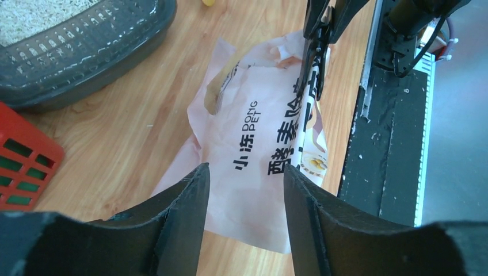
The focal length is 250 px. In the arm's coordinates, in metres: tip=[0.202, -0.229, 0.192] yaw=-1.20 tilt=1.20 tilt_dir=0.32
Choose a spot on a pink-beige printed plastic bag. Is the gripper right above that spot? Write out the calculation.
Pink-beige printed plastic bag: pixel (261, 134)
Going straight down, the gripper lands at: (240, 178)
Gap right in the image: about 0.016 m
Gap up in the image: about 0.037 m
Image right, in the arm's axes = (cos(yaw), sin(yaw)) = (cos(-1.20), sin(-1.20)) = (0.362, -0.932)
Image up, in the arm's axes = (-sin(yaw), cos(yaw)) = (0.932, 0.362)
Move = gap right * image right + gap up * image up = 0.016 * (0.362, -0.932) + 0.037 * (0.932, 0.362) = (0.040, -0.002) m
Goal = tip + move = (0.202, -0.229) + (0.040, -0.002) = (0.242, -0.231) m
Distance to move = sqrt(0.040^2 + (-0.002)^2) = 0.040 m
Lined up (within 0.02 m)? 0.040 >= 0.02, so no
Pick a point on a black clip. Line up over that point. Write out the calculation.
Black clip: pixel (317, 27)
Going straight down, the gripper lands at: (240, 178)
Gap right in the image: about 0.055 m
Gap up in the image: about 0.115 m
Image right, in the arm's axes = (cos(yaw), sin(yaw)) = (cos(-1.20), sin(-1.20)) = (0.362, -0.932)
Image up, in the arm's axes = (-sin(yaw), cos(yaw)) = (0.932, 0.362)
Move = gap right * image right + gap up * image up = 0.055 * (0.362, -0.932) + 0.115 * (0.932, 0.362) = (0.127, -0.010) m
Goal = tip + move = (0.202, -0.229) + (0.127, -0.010) = (0.329, -0.239) m
Distance to move = sqrt(0.127^2 + (-0.010)^2) = 0.127 m
Lined up before moving (within 0.02 m)? 0.127 >= 0.02, so no
